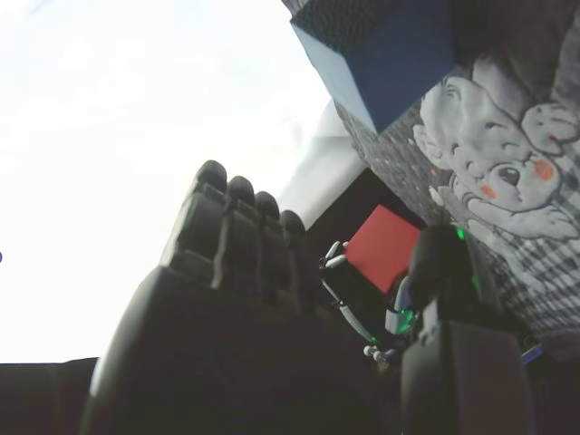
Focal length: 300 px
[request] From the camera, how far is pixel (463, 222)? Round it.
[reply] Pixel (463, 222) has a depth from the camera of 11 in.
